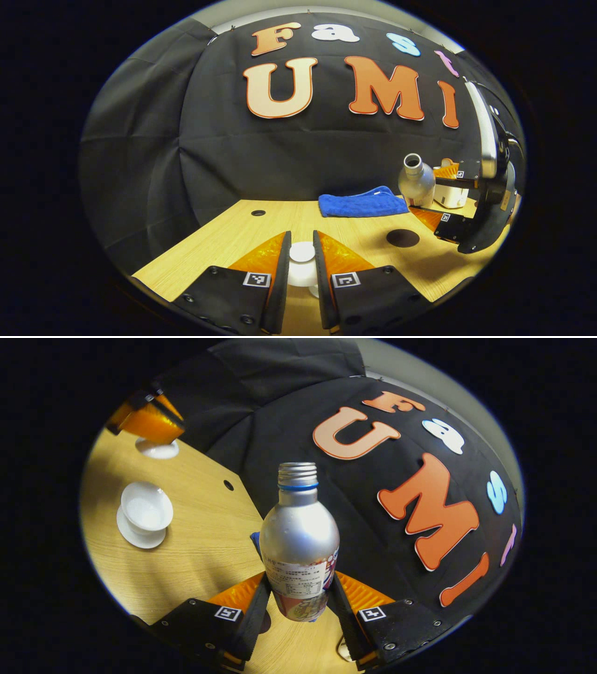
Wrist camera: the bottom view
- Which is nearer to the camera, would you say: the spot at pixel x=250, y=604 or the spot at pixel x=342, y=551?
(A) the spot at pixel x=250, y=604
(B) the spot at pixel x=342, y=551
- A
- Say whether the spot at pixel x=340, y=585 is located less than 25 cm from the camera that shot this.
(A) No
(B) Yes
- B
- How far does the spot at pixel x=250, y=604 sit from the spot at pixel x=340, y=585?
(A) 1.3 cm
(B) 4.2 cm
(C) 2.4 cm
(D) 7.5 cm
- D
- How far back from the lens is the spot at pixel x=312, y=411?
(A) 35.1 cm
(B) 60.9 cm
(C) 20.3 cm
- B
